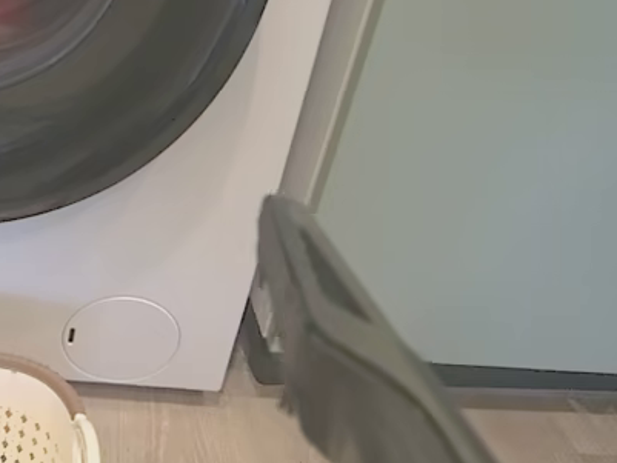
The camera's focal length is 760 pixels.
> From the camera, how far is the surface at (x=488, y=77)? No need to be exact. Reply in plain English.
Looks like 66cm.
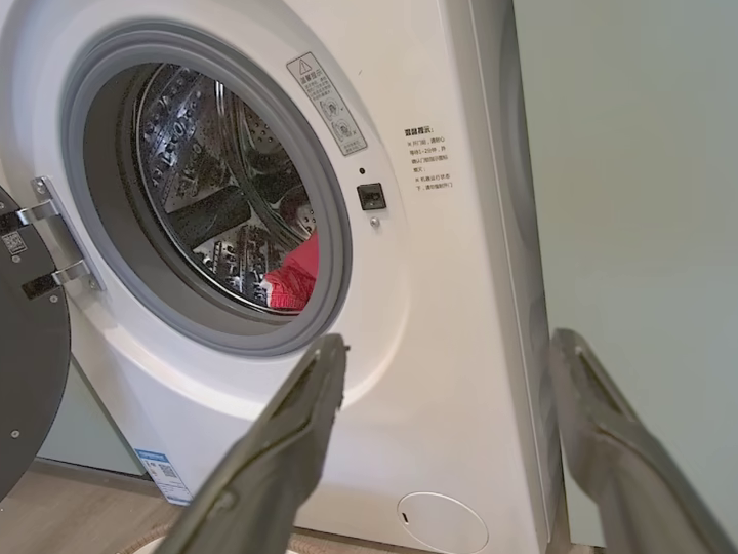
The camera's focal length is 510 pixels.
> From the camera, how far is the surface at (x=164, y=309)? No need to be exact. Reply in plain English.
Looks like 64cm.
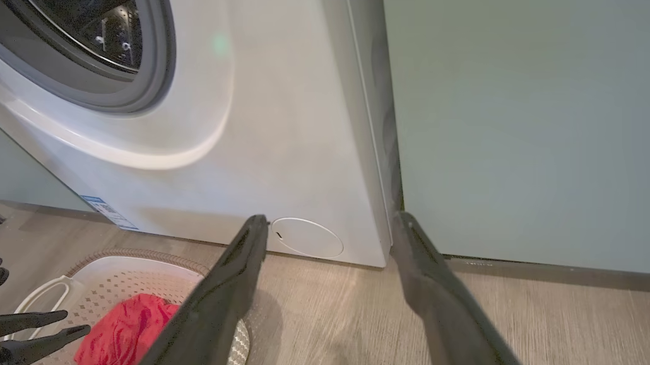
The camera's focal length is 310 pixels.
> From the camera, how far is the surface at (x=602, y=199)? No need to be exact. Reply in plain English.
Looks like 27cm.
